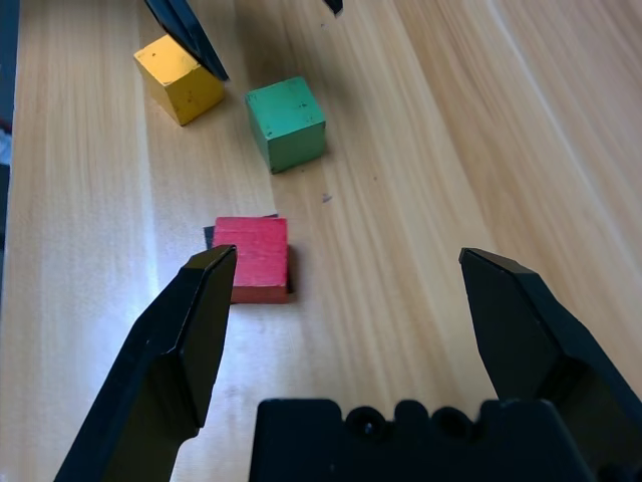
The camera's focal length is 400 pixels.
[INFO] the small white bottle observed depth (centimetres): Not in frame
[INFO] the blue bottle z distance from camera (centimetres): No blue bottle in view
